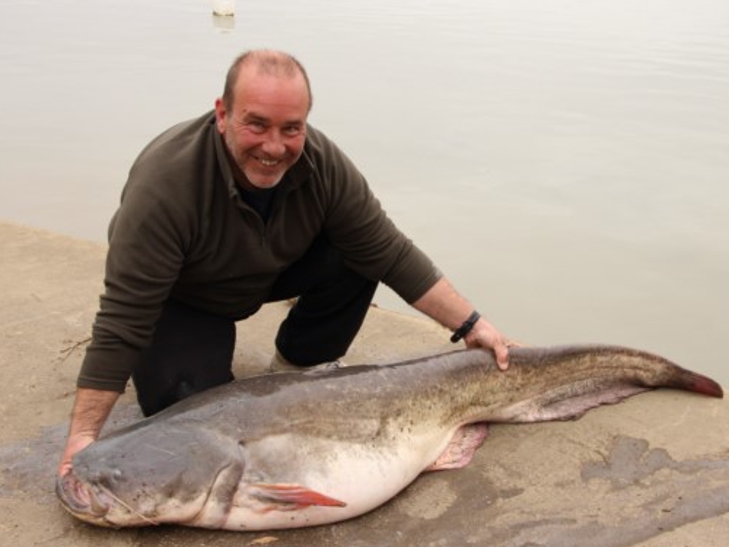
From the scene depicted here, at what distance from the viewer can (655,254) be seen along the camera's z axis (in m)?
6.48

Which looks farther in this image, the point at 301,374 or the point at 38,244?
the point at 38,244

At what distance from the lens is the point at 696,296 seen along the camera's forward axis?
5929mm

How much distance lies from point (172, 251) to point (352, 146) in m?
5.77

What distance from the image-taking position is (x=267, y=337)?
450 centimetres

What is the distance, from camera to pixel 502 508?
10.2ft

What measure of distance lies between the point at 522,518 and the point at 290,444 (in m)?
0.80

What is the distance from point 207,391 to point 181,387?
34 centimetres

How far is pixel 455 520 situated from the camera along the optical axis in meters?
3.02

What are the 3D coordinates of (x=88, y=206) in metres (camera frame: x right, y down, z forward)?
(-2.10, -0.51, 7.17)

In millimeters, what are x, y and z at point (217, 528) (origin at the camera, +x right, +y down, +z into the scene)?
(-449, 783, 2868)

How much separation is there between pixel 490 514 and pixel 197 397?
1.05 m

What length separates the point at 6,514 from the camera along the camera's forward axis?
2967 millimetres

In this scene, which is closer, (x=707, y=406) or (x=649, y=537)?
(x=649, y=537)

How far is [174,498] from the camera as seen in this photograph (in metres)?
2.75

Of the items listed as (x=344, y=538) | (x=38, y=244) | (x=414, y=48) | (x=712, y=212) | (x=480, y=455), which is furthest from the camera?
(x=414, y=48)

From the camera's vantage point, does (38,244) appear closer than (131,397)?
No

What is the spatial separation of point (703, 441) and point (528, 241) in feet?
10.5

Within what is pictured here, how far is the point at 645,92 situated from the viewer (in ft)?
38.4

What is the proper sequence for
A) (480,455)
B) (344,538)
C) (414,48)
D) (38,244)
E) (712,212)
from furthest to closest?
1. (414,48)
2. (712,212)
3. (38,244)
4. (480,455)
5. (344,538)

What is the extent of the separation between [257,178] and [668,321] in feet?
10.9

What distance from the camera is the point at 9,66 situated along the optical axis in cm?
1208

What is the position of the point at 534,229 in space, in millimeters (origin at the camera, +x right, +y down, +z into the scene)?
(1259, -324, 6881)
